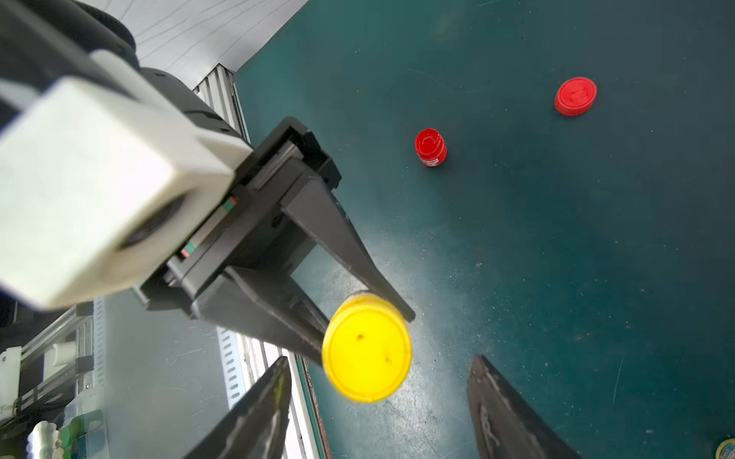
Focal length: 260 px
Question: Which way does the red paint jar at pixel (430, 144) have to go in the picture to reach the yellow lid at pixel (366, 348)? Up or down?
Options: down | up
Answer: down

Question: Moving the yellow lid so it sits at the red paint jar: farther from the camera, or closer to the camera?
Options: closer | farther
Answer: farther

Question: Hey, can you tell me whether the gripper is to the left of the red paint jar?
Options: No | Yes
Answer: Yes

